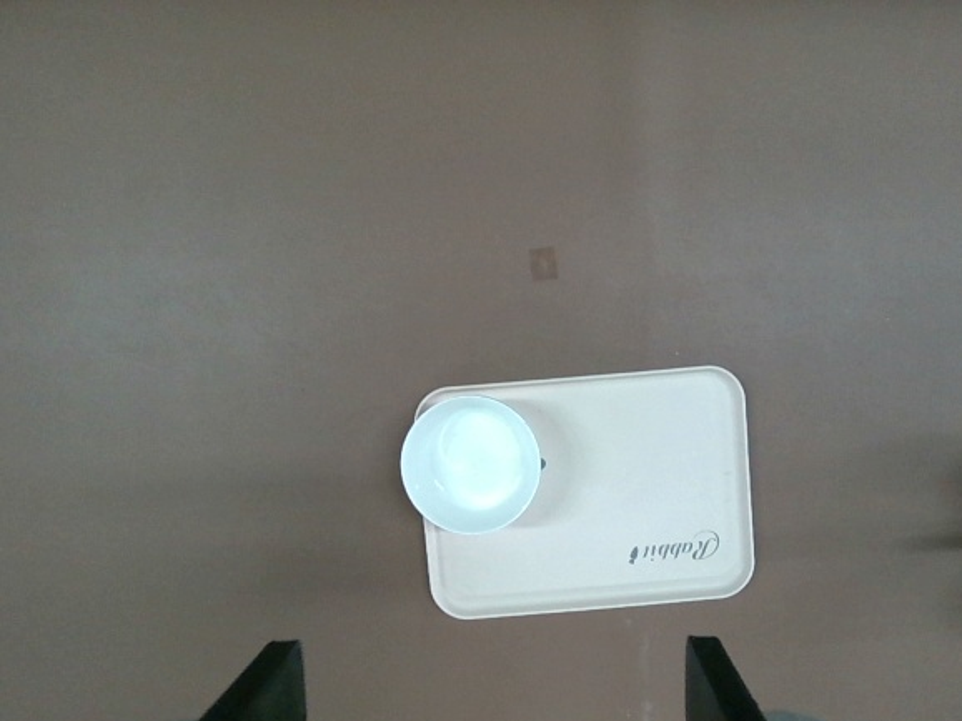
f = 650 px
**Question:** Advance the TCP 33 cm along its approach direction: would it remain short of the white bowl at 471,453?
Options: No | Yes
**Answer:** Yes

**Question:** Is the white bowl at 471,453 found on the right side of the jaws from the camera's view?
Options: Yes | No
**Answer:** No

